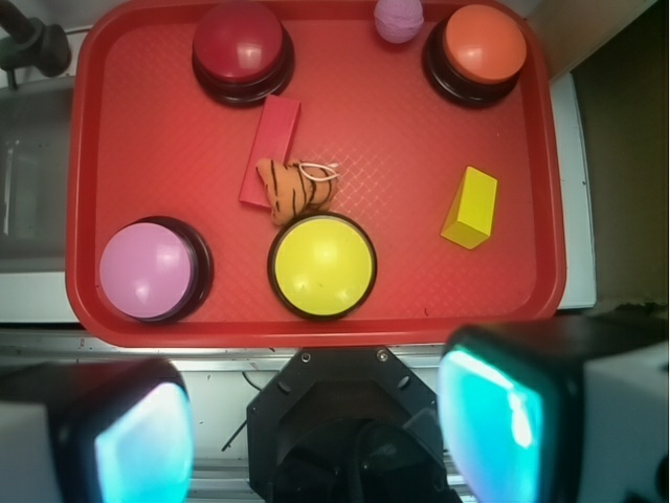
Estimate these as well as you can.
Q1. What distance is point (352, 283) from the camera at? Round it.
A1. 0.26 m

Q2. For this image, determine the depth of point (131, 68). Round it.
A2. 0.30 m

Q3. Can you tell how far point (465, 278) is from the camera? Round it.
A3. 0.29 m

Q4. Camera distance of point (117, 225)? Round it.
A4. 0.29 m

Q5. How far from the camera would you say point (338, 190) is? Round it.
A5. 0.30 m

